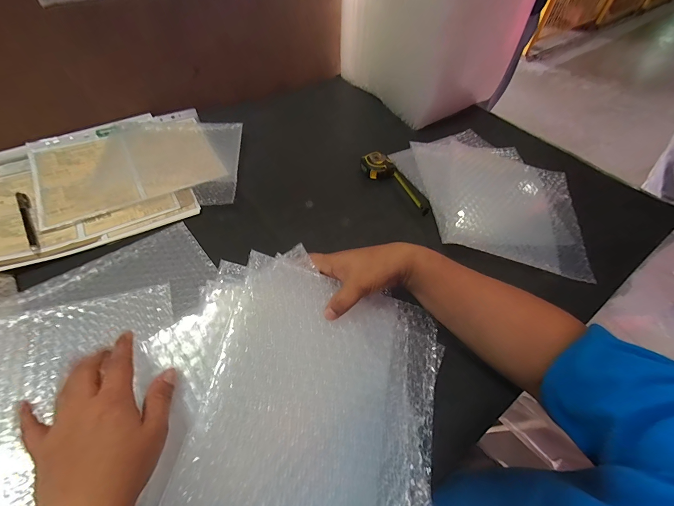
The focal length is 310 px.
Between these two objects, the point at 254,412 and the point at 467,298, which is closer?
the point at 254,412

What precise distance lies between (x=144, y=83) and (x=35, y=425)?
0.64m

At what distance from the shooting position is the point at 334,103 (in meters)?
0.84

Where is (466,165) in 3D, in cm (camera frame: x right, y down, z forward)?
(23.2, -15.7, 55.2)

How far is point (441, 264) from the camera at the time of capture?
32.7 cm

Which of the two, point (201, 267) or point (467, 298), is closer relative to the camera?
point (467, 298)

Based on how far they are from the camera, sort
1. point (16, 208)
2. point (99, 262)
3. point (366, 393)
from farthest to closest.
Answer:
point (16, 208)
point (99, 262)
point (366, 393)

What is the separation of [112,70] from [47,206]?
28.7 centimetres

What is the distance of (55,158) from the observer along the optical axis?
0.56 meters

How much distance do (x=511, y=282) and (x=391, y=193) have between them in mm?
250

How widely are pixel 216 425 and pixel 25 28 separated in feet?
2.25

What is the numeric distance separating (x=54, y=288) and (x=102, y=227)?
0.12 meters

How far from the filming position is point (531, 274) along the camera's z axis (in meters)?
0.46

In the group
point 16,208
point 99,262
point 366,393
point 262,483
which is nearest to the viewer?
point 262,483

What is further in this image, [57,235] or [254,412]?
[57,235]

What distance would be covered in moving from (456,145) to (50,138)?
768 millimetres

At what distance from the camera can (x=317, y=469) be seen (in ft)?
0.90

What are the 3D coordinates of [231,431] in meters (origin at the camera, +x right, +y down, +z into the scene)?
(-0.089, 0.151, 0.261)

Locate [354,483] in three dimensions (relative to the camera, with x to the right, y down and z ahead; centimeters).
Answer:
(1.6, 20.8, 28.0)

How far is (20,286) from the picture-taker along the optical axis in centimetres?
42.6

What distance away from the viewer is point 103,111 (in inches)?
24.14

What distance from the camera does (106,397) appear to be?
0.24 meters

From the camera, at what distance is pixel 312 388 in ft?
0.97
